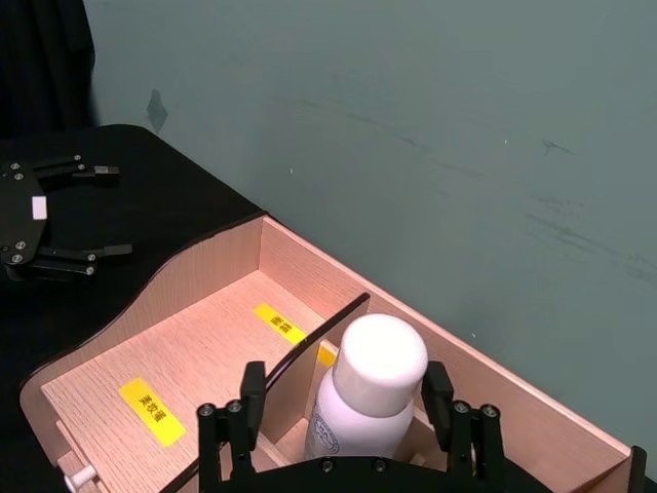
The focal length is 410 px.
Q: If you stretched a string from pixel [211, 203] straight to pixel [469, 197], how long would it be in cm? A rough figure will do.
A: Roughly 36 centimeters
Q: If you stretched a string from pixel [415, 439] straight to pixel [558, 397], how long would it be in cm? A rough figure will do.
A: Roughly 25 centimeters
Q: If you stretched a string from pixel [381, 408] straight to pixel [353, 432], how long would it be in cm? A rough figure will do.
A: Roughly 2 centimeters
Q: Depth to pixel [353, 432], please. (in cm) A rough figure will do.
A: Roughly 17 centimeters
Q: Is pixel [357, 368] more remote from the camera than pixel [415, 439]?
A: No
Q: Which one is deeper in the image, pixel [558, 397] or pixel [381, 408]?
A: Pixel [558, 397]
